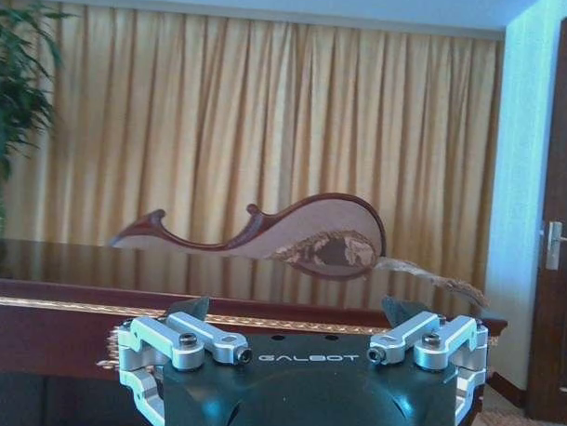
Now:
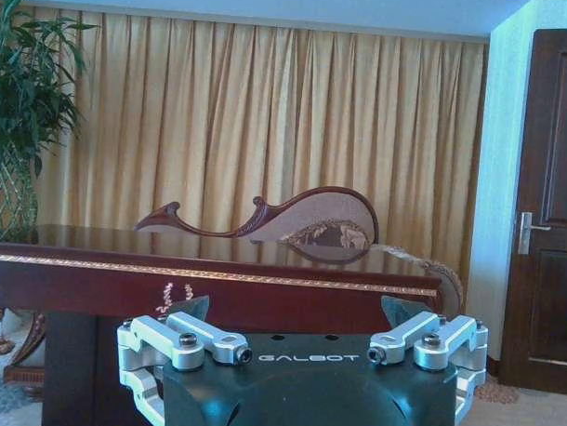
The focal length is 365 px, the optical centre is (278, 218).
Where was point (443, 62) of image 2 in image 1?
[453, 60]
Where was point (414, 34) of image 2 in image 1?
[421, 29]
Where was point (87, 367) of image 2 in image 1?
[32, 420]
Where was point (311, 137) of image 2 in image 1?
[311, 139]
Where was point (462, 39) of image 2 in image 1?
[473, 34]
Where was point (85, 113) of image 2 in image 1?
[64, 111]
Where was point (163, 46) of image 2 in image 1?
[150, 40]
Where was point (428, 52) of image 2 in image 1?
[436, 49]
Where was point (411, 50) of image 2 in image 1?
[418, 47]
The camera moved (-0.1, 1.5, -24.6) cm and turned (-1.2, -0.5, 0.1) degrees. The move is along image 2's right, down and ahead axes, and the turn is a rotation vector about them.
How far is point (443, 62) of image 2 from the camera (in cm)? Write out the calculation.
Same point in image 1: (453, 60)
Lens distortion: small
Without the rotation = (453, 60) rotated by (1.2, 0.5, -0.1) degrees = (458, 50)
Disparity in x = 458 − 443 = 15 px
Pixels from centre = 458 − 278 = 180 px
Depth = (focal length × move right − pixels from centre × move ahead) / disparity = (365 × (-0.1) − 180 × (-24.6)) / 15 = (-36.5 − (-4428)) / 15 = 4391.5 / 15 = 292.8 cm
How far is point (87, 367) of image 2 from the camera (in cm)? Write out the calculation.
Same point in image 1: (32, 420)
Lens distortion: small
Without the rotation = (32, 420) rotated by (1.2, 0.5, -0.1) degrees = (40, 409)
Disparity in x = 40 − 87 = -47 px
Pixels from centre = 40 − 278 = -238 px
Depth = (focal length × move right − pixels from centre × move ahead) / disparity = (365 × (-0.1) − (-238) × (-24.6)) / (-47) = (-36.5 − 5854.8) / (-47) = -5891.3 / (-47) = 125.3 cm
